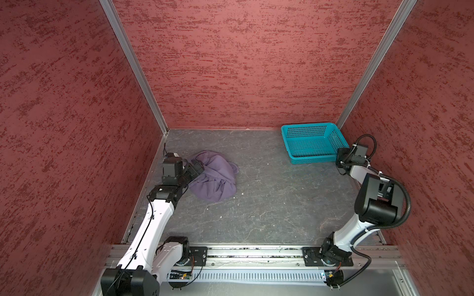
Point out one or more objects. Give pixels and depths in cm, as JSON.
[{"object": "white slotted cable duct", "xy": [317, 276], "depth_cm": 71.5}]
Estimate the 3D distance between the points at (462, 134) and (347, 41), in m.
0.567
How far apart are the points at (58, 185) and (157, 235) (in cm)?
36.5
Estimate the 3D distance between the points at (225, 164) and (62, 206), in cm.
61.5
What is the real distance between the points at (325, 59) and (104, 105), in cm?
102.6
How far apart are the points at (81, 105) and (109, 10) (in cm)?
42.6
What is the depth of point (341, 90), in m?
1.041
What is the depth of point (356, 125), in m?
1.078
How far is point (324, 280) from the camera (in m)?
0.715
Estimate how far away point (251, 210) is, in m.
0.887
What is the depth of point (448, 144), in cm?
58.9
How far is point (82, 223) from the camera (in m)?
0.629
